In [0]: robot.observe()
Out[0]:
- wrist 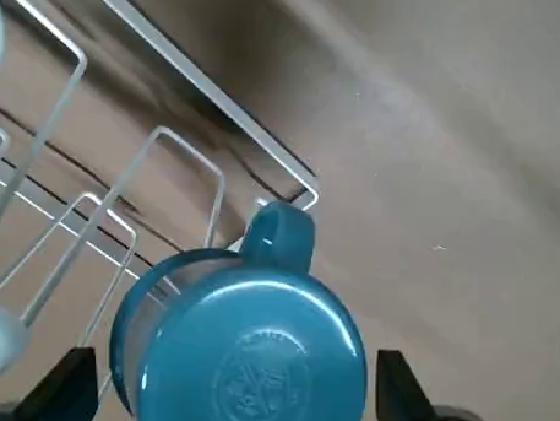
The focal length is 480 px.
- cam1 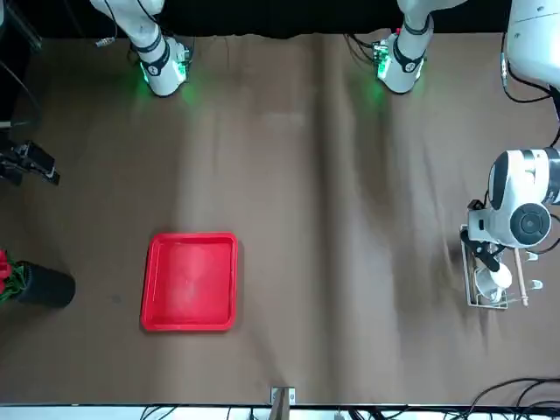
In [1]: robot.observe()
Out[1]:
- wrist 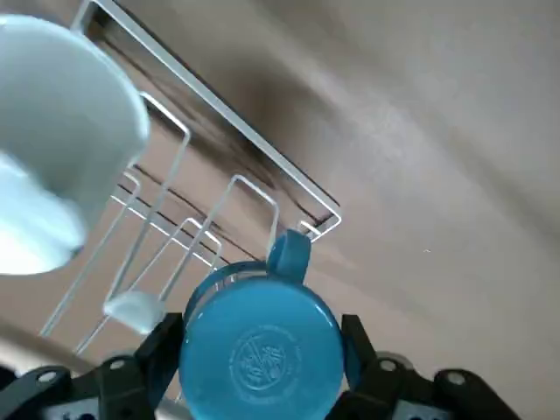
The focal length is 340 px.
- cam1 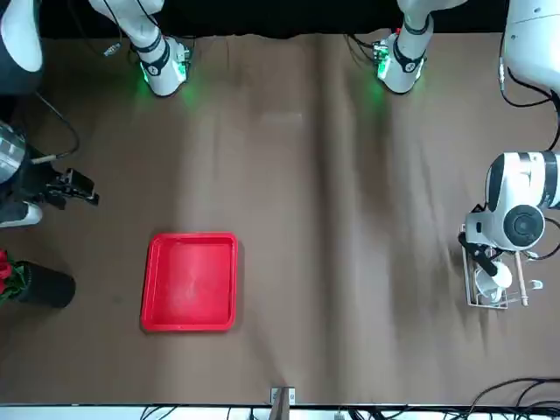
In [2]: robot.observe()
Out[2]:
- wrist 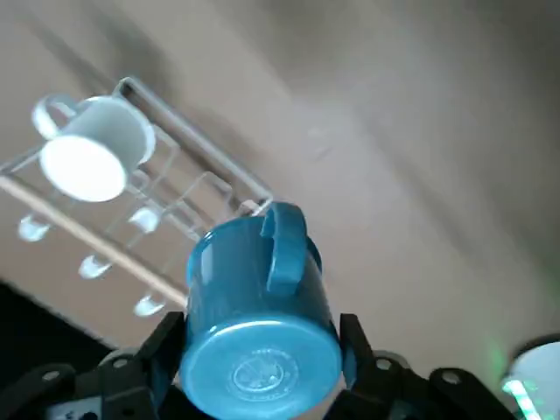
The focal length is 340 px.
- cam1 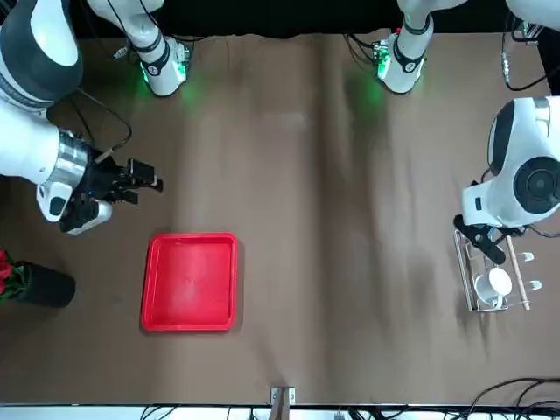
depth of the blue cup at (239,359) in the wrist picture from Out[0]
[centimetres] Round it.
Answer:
12 centimetres
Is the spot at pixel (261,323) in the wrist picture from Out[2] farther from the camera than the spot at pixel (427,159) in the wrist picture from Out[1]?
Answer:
No
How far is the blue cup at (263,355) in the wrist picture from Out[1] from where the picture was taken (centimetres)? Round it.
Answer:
13 centimetres
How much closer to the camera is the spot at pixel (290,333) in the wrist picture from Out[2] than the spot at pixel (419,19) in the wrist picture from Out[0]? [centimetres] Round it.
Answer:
9 centimetres
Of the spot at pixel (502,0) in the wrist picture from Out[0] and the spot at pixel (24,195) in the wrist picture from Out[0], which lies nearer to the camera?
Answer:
The spot at pixel (502,0) in the wrist picture from Out[0]
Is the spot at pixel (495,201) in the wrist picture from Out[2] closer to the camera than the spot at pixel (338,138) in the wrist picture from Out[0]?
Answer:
No
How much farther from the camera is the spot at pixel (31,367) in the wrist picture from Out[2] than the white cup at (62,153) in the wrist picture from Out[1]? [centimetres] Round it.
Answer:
51 centimetres
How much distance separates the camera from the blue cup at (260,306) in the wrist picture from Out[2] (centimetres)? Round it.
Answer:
12 centimetres
